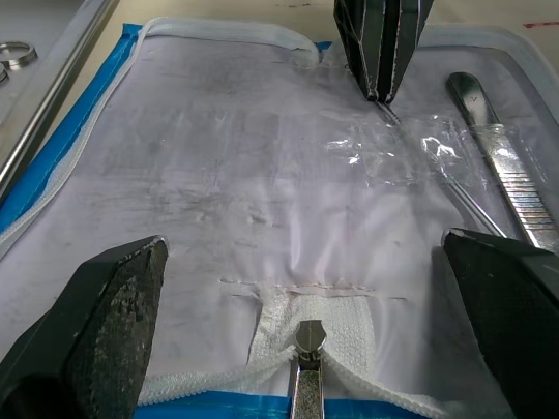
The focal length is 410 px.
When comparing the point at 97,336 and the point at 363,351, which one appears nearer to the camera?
the point at 97,336

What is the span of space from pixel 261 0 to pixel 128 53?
103 millimetres

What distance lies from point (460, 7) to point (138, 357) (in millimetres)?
240

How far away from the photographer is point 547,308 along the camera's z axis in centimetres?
6.4

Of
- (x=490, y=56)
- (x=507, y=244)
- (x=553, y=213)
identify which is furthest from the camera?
(x=490, y=56)

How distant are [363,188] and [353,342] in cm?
4.6

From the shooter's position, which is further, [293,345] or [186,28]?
[186,28]

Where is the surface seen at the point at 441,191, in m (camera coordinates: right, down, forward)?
(0.044, -0.005, 0.112)

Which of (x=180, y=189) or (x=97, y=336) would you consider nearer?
(x=97, y=336)

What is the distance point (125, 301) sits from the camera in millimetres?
71

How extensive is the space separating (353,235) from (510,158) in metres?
0.06

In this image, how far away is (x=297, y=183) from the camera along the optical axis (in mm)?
114

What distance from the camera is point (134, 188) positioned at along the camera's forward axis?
113 millimetres

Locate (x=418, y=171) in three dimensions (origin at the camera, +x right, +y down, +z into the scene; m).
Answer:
(0.040, -0.011, 0.117)

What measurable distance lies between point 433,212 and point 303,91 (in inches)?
2.64

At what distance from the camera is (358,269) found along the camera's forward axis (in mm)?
95

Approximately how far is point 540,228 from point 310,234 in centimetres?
5.9

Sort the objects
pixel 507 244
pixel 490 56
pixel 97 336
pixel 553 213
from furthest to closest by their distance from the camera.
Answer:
pixel 490 56 → pixel 553 213 → pixel 507 244 → pixel 97 336

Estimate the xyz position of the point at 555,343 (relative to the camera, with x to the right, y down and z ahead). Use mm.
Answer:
(42, 20, 62)

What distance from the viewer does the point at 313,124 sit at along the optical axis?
133 millimetres

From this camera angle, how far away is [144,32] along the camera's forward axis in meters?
0.17

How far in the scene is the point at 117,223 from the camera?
105mm

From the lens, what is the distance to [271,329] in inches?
3.31
